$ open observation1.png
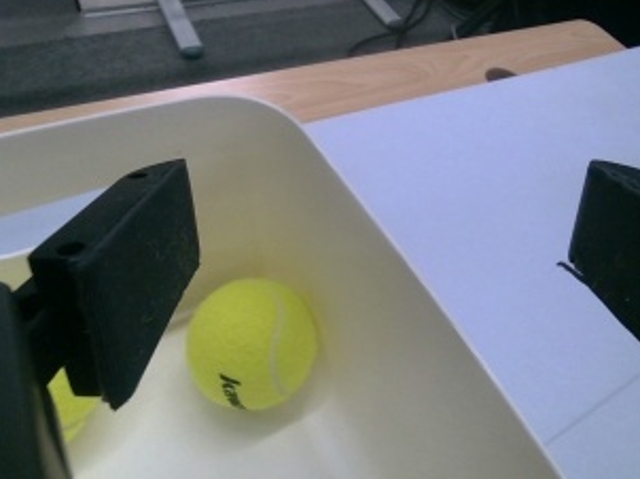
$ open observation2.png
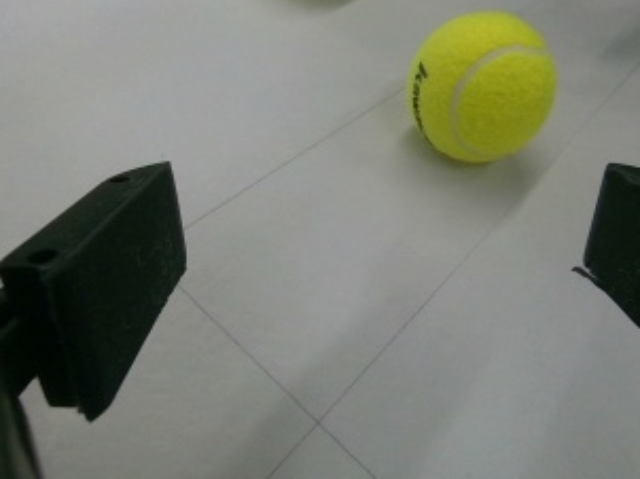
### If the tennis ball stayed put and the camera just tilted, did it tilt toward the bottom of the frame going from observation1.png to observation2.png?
yes

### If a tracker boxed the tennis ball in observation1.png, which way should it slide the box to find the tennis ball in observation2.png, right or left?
right

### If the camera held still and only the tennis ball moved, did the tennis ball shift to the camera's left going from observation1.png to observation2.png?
no

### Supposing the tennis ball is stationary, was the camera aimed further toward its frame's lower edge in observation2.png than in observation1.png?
yes

